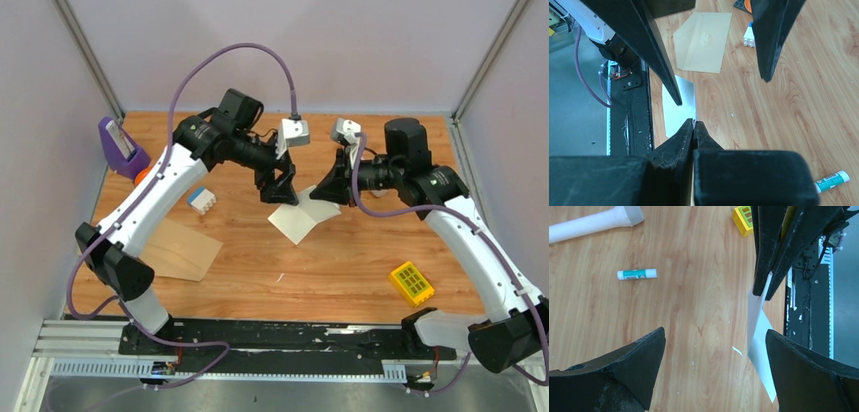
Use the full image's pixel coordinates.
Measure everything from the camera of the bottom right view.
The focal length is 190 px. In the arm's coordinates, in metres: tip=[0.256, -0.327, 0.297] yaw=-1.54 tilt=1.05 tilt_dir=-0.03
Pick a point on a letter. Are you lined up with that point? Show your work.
Letter: pixel (757, 331)
Spot straight below the gripper: (702, 337)
Gap right in the image ≈ 0.034 m
Gap up in the image ≈ 0.002 m
Image right, in the arm's axes = (cos(yaw), sin(yaw)) = (cos(-1.54), sin(-1.54)) = (0.031, -1.000)
Image up, in the arm's axes = (-sin(yaw), cos(yaw)) = (1.000, 0.031)
Move = gap right × image right + gap up × image up = 0.034 × (0.031, -1.000) + 0.002 × (1.000, 0.031) = (0.003, -0.034) m
Goal = tip + move = (0.256, -0.327) + (0.003, -0.034) = (0.259, -0.361) m
Distance to move = √(0.003² + (-0.034)²) = 0.034 m
Lined up (within 0.02 m)? 0.034 ≥ 0.02, so no
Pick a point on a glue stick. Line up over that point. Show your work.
Glue stick: pixel (637, 274)
Spot straight below the gripper: (702, 337)
Gap right in the image ≈ -0.147 m
Gap up in the image ≈ 0.136 m
Image right, in the arm's axes = (cos(yaw), sin(yaw)) = (cos(-1.54), sin(-1.54)) = (0.031, -1.000)
Image up, in the arm's axes = (-sin(yaw), cos(yaw)) = (1.000, 0.031)
Move = gap right × image right + gap up × image up = -0.147 × (0.031, -1.000) + 0.136 × (1.000, 0.031) = (0.131, 0.151) m
Goal = tip + move = (0.256, -0.327) + (0.131, 0.151) = (0.387, -0.176) m
Distance to move = √(0.131² + 0.151²) = 0.200 m
Lined up before the move (within 0.02 m)? 0.200 ≥ 0.02, so no
